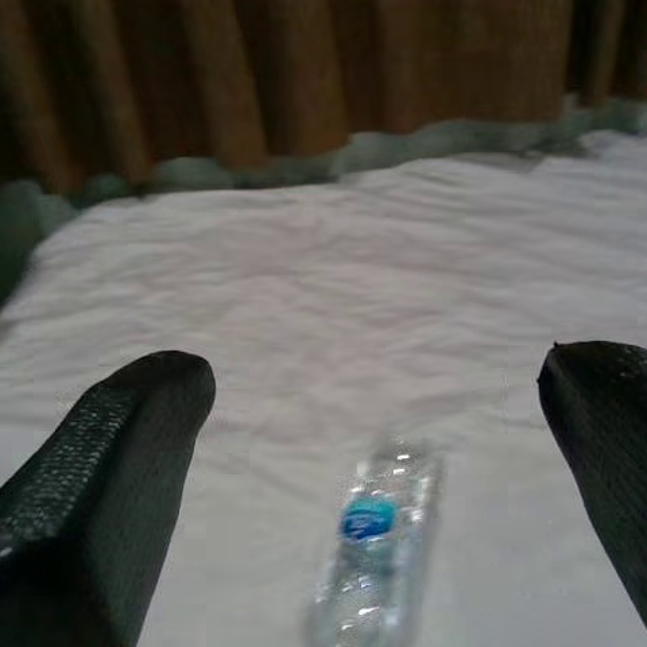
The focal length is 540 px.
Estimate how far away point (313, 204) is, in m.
0.933
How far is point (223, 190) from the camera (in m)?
0.970
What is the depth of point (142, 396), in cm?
7.5
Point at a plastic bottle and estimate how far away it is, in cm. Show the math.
Position in the image: (370, 589)
Edge pixels: (339, 539), (426, 555)
Size in the image = sqrt((426 - 339)^2 + (555 - 539)^2) = 88 px
Actual size: about 6.5 cm
Depth = focal length * actual size / size in the image = 540 * 6.5 / 88 = 39.9 cm
